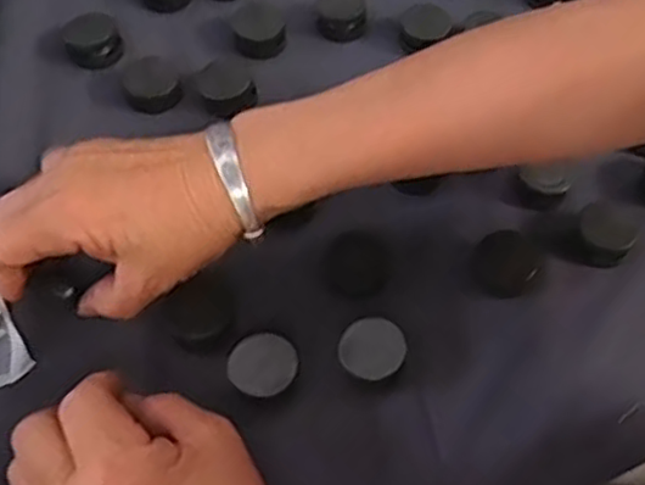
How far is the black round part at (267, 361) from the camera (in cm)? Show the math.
Edges: (226, 365), (298, 365)
Real span ≈ 3.4 cm
Apparent span = 298 - 226 = 72 px
Focal length ≈ 760 px
Distance = focal length * real span / apparent span = 760 * 3.4 / 72 = 35.9 cm
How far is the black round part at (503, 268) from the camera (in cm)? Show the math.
Edges: (472, 262), (542, 262)
Real span ≈ 3.7 cm
Apparent span = 542 - 472 = 70 px
Distance = focal length * real span / apparent span = 760 * 3.7 / 70 = 40.2 cm
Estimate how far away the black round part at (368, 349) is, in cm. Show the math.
Edges: (337, 349), (407, 349)
Real span ≈ 3.4 cm
Apparent span = 407 - 337 = 70 px
Distance = focal length * real span / apparent span = 760 * 3.4 / 70 = 36.9 cm
